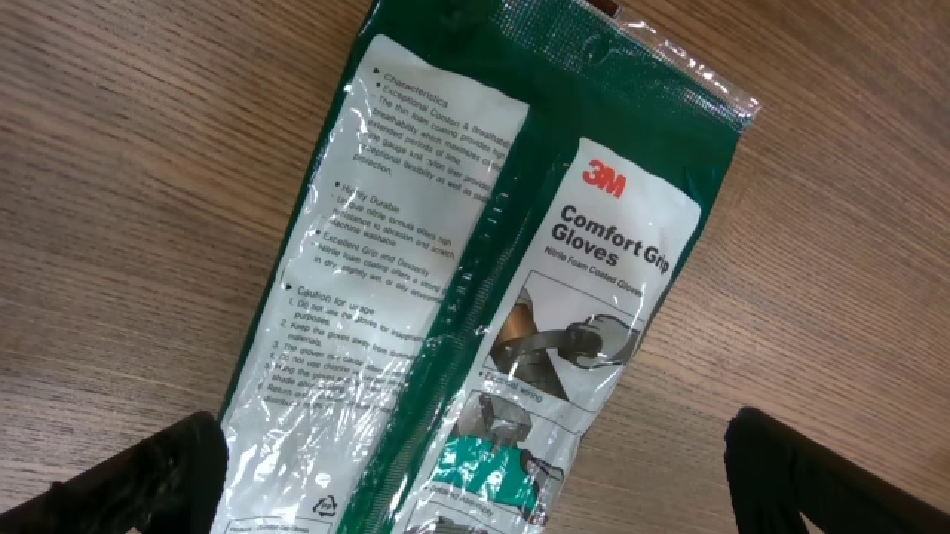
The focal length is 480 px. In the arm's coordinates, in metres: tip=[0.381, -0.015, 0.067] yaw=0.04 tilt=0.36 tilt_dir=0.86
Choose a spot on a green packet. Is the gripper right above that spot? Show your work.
Green packet: at (532, 128)
Spot straight below the gripper: (422, 332)
Offset right in the picture ≈ 0.035 m
Offset up in the picture ≈ 0.066 m
Picture right, in the arm's axes = (cos(yaw), sin(yaw)) = (cos(0.04), sin(0.04)) = (0.999, 0.040)
Picture up, in the arm's axes = (-sin(yaw), cos(yaw)) = (-0.040, 0.999)
Move = offset right × picture right + offset up × picture up = 0.035 × (0.999, 0.040) + 0.066 × (-0.040, 0.999) = (0.032, 0.067) m
Target = tip + move = (0.381, -0.015) + (0.032, 0.067) = (0.413, 0.052) m
Length of the move = √(0.032² + 0.067²) = 0.074 m
Lined up (within 0.02 m)? 0.074 ≥ 0.02, so no
